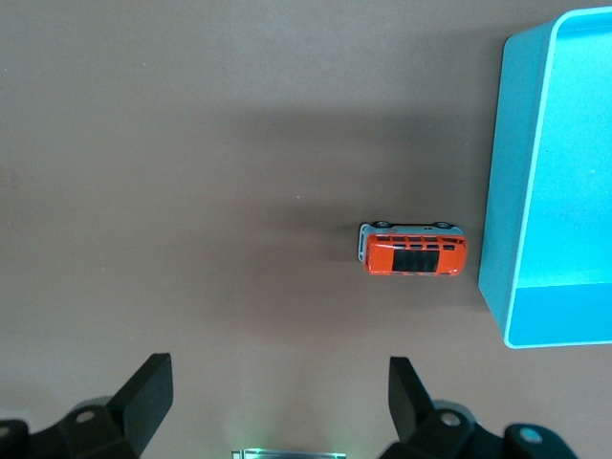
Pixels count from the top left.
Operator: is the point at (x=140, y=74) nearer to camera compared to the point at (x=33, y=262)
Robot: Yep
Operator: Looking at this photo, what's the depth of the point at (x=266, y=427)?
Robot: Approximately 60.5 cm
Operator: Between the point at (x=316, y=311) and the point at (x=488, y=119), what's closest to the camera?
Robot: The point at (x=488, y=119)
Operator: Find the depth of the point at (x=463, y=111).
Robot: Approximately 39.8 cm
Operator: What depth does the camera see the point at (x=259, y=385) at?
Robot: Approximately 56.7 cm
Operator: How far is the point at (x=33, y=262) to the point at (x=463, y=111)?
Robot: Approximately 56.8 cm
